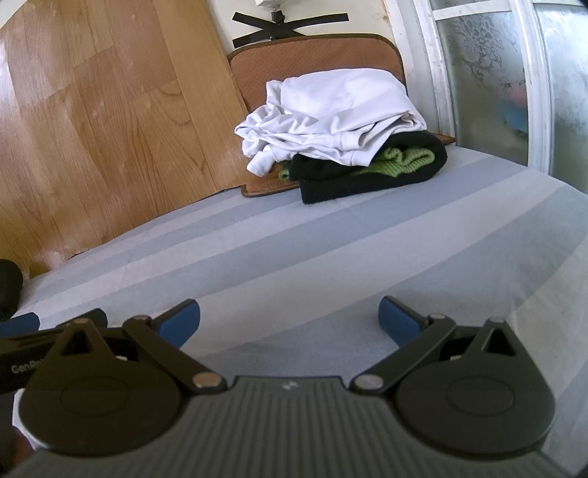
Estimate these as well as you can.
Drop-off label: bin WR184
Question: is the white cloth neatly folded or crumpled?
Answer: It's crumpled.

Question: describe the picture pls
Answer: A black gripper with blue pads faces a striped surface with a pile of clothes at the far end, next to a wooden board and frosted glass panes.

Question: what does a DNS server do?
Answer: Translates domain names to IP addresses

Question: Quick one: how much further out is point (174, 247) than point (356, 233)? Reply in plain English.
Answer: By about 2.9 inches.

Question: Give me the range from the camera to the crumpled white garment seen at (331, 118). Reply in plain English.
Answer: Somewhere near 11.2 inches.

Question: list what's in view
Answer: A striped sheet, a pile of white, black and green cloth, a brown wooden board, a brown padded-looking panel, frosted glass panes and a black gripper.

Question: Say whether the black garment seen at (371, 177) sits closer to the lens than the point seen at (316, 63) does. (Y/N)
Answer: Y

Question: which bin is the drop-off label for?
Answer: The drop-off label is for bin WR184.

